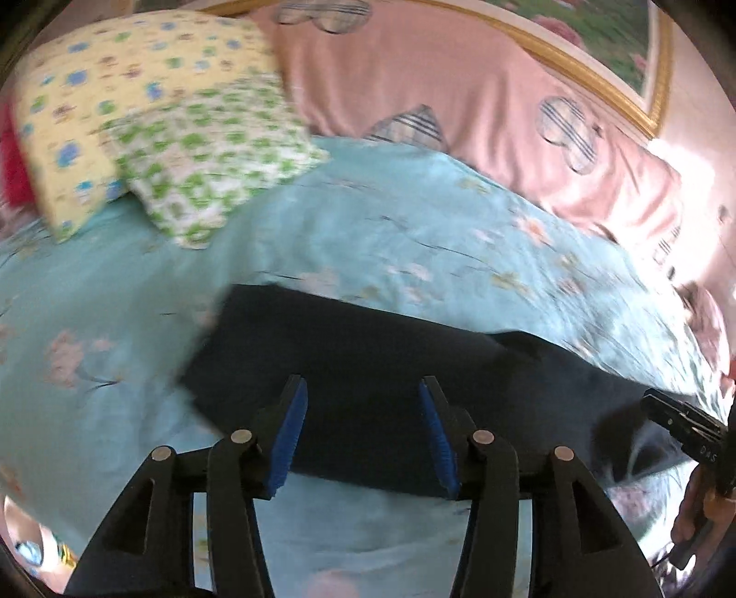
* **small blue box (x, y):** not in the image
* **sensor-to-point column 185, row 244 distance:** 29.4 centimetres
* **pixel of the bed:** column 368, row 230
